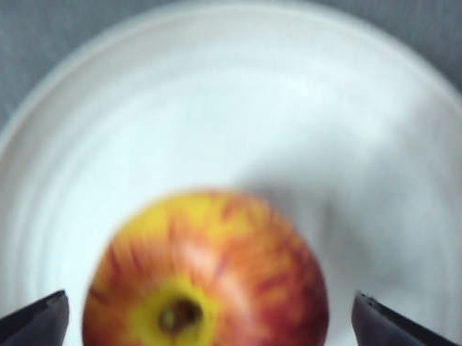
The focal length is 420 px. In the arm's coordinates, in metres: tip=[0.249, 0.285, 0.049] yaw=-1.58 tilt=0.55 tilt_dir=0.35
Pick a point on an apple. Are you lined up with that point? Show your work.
Apple: at (206, 311)
Going straight down, the gripper lands at: (218, 302)
Error right in the picture ≈ 0.003 m
Error up in the picture ≈ -0.001 m
Picture right, in the arm's axes = (cos(yaw), sin(yaw)) = (cos(-1.58), sin(-1.58)) = (-0.009, -1.000)
Picture up, in the arm's axes = (-sin(yaw), cos(yaw)) = (1.000, -0.009)
Move = error right · picture right + error up · picture up = 0.003 · (-0.009, -1.000) + (-0.001) · (1.000, -0.009) = (-0.001, -0.003) m
Target = tip + move = (0.249, 0.285) + (-0.001, -0.003) = (0.248, 0.282) m
Length of the move = √((-0.001)² + (-0.003)²) = 0.003 m
Lined up (within 0.02 m)? 0.003 < 0.02, so yes
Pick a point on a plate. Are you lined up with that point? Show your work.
Plate: at (193, 111)
Going straight down, the gripper lands at: (218, 302)
Error right in the picture ≈ -0.016 m
Error up in the picture ≈ 0.073 m
Picture right, in the arm's axes = (cos(yaw), sin(yaw)) = (cos(-1.58), sin(-1.58)) = (-0.009, -1.000)
Picture up, in the arm's axes = (-sin(yaw), cos(yaw)) = (1.000, -0.009)
Move = error right · picture right + error up · picture up = -0.016 · (-0.009, -1.000) + 0.073 · (1.000, -0.009) = (0.073, 0.015) m
Target = tip + move = (0.249, 0.285) + (0.073, 0.015) = (0.322, 0.300) m
Length of the move = √(0.073² + 0.015²) = 0.075 m
Lined up (within 0.02 m)? 0.075 ≥ 0.02, so no
